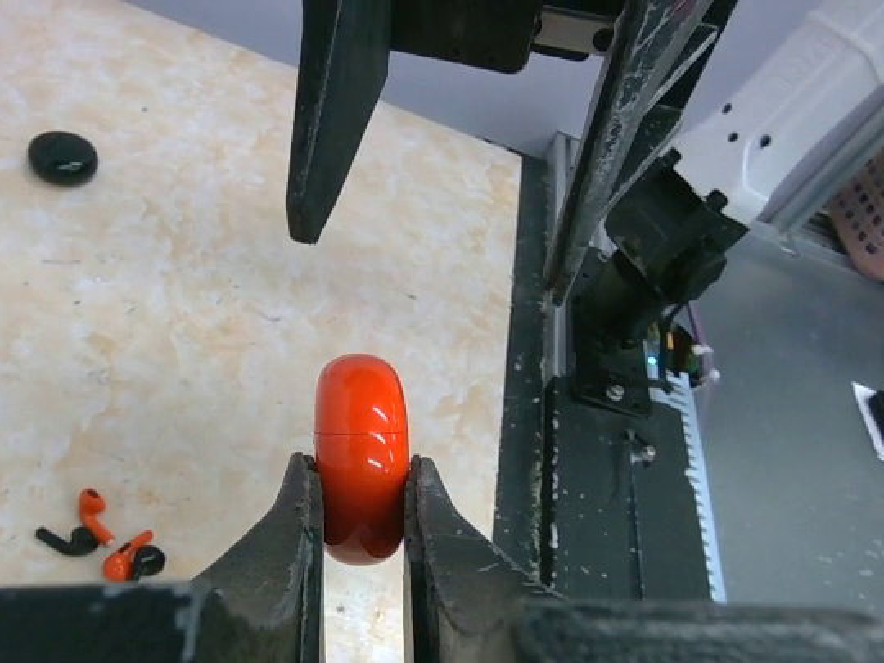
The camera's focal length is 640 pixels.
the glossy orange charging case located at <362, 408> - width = 0.019 metres
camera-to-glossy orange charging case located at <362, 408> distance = 0.132 metres
